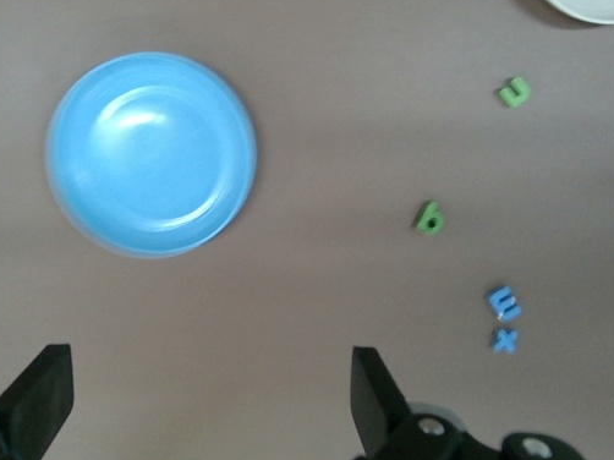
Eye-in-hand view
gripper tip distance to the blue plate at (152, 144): 34 cm.
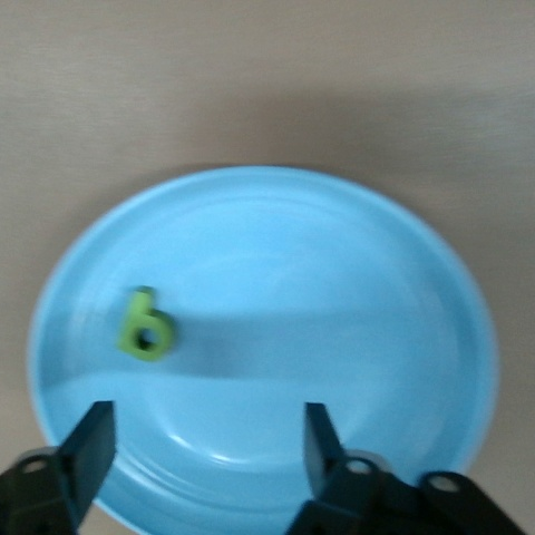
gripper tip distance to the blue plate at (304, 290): 7 cm.
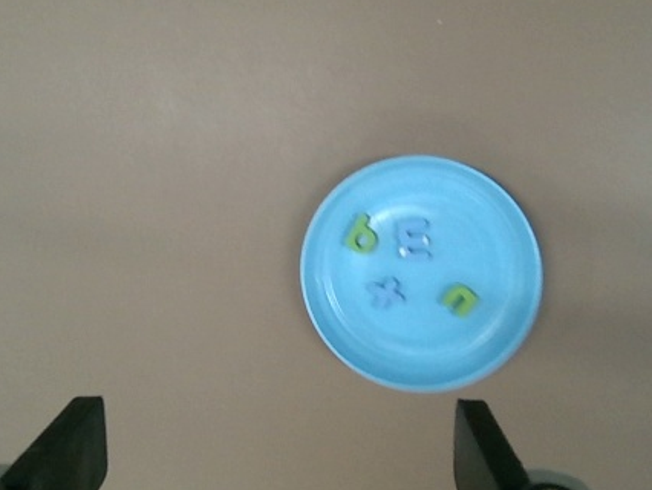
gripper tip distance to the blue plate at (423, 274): 37 cm.
